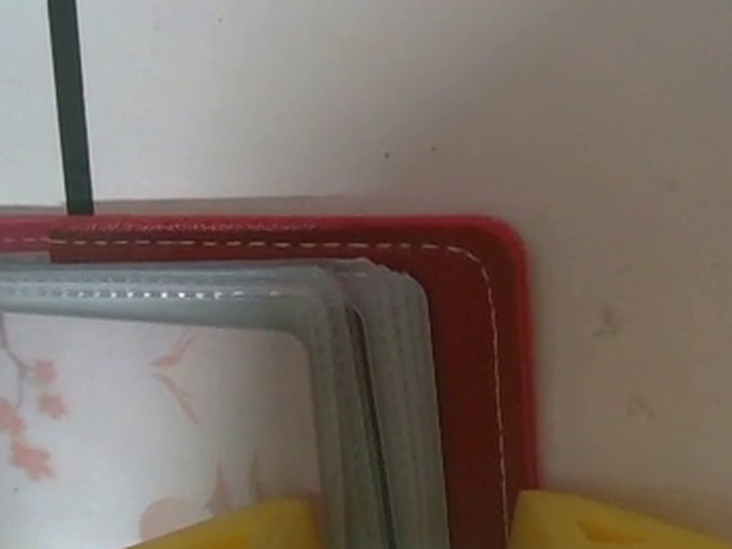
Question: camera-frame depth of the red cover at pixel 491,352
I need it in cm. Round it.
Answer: 9cm

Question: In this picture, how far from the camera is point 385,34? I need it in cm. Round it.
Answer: 8cm

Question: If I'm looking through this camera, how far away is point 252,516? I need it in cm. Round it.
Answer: 8cm

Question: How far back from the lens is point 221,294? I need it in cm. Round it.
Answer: 9cm

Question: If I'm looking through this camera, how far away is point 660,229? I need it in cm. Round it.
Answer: 8cm

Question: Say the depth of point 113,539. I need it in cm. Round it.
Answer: 11cm

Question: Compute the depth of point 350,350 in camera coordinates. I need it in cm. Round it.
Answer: 9cm

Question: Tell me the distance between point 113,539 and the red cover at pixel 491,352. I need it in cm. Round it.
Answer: 5cm

